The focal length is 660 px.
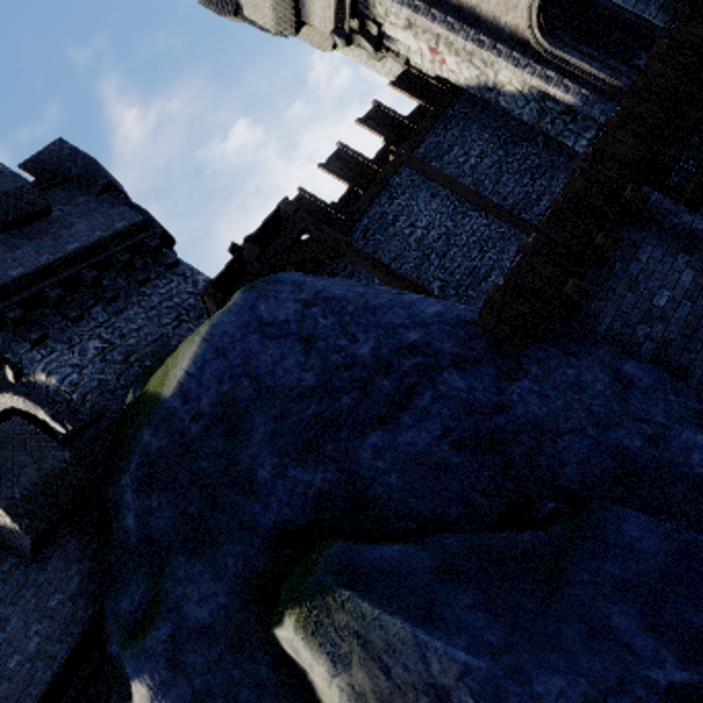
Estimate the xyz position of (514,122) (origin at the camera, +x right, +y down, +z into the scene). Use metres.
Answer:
(4.91, -6.85, 20.23)

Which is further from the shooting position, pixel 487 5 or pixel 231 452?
pixel 487 5

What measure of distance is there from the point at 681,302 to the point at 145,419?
8671 millimetres

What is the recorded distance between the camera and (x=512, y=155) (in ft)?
64.8

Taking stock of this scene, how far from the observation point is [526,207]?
19.1 metres

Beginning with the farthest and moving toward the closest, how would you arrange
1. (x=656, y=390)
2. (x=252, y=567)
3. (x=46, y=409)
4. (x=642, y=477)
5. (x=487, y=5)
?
(x=487, y=5) → (x=46, y=409) → (x=656, y=390) → (x=252, y=567) → (x=642, y=477)

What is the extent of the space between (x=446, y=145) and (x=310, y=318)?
11.4 m

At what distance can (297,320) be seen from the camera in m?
10.4

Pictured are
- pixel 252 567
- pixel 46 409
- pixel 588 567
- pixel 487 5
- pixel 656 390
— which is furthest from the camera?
pixel 487 5

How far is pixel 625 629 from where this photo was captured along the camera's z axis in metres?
5.79

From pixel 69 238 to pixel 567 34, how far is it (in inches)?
533

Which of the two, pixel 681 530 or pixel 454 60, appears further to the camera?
pixel 454 60

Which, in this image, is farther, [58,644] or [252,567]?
[58,644]

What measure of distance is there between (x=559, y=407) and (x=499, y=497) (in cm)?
157

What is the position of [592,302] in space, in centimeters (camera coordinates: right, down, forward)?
(366, -73, 1006)

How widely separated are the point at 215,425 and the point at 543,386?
15.9ft

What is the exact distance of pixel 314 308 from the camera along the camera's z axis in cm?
1061

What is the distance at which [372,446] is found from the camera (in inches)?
343

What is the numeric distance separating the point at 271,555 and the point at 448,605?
2.74 m

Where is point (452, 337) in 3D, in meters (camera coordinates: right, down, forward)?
(1.51, -0.19, 9.87)

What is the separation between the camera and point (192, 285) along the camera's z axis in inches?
626

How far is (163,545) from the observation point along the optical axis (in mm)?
9102

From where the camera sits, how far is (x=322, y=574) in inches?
269
